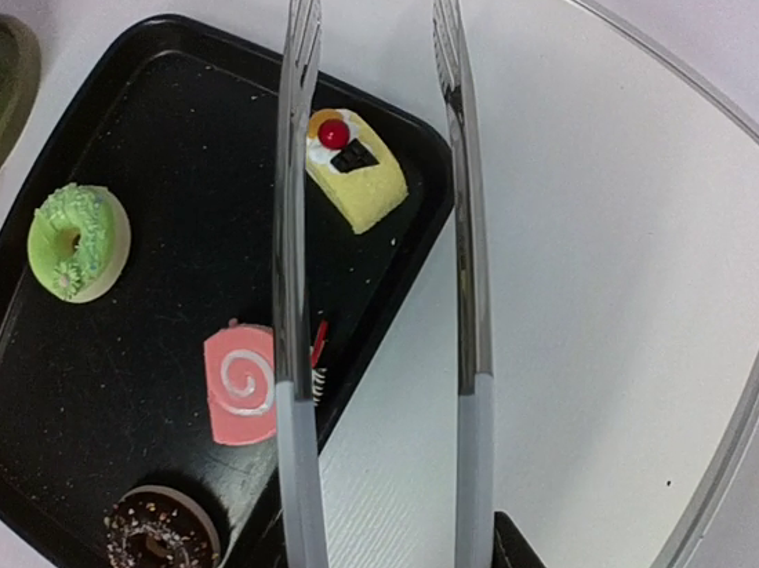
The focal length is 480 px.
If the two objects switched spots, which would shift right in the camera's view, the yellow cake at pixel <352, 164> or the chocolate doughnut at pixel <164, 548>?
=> the chocolate doughnut
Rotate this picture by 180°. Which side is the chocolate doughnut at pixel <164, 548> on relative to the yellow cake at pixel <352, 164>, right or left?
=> right
